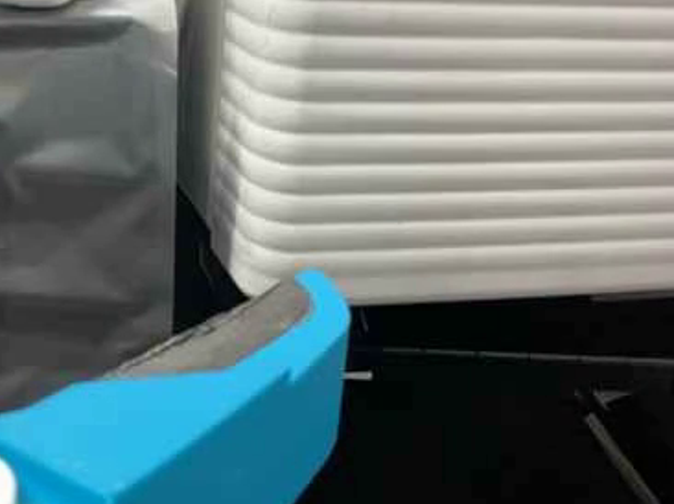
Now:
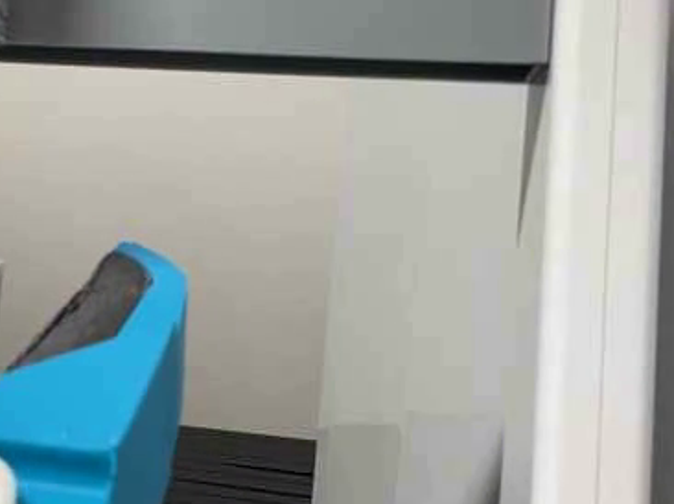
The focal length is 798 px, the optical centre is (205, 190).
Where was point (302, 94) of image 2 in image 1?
out of view
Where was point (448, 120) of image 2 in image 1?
out of view
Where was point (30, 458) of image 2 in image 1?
on the gripper
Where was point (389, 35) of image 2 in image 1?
out of view
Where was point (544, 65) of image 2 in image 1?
out of view
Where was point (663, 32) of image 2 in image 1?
out of view
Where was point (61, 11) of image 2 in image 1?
out of view
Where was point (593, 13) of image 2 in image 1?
out of view
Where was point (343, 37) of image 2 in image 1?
out of view
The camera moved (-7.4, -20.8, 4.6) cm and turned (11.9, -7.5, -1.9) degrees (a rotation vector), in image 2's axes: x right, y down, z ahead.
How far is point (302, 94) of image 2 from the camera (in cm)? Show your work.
Same point in image 1: out of view, so can't triangulate
Estimated depth ≈ 84.3 cm
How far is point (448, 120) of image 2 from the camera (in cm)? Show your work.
Same point in image 1: out of view, so can't triangulate
Estimated depth ≈ 31.2 cm
